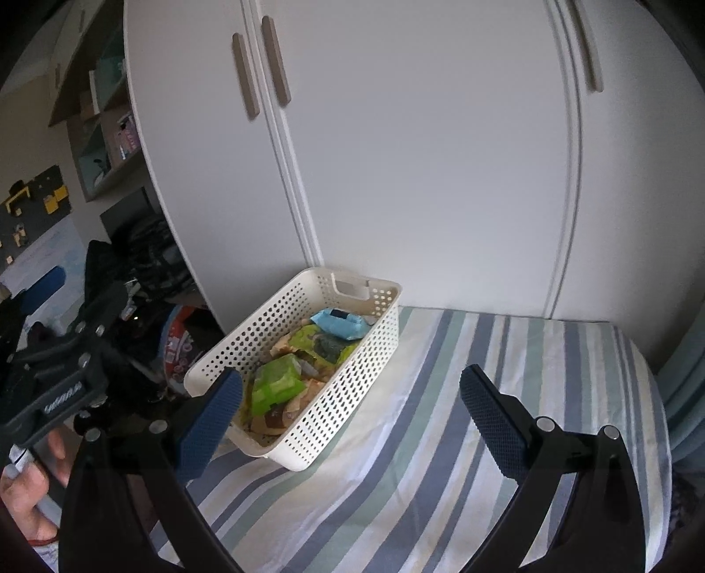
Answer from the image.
point 469,117 z distance from camera (mm): 266
greater camera distance (point 577,359, point 241,180): point 241,180
camera depth of point 332,450 (mm): 295
camera range to point 319,385 (mm): 325
point 548,222 camera range (mm): 302
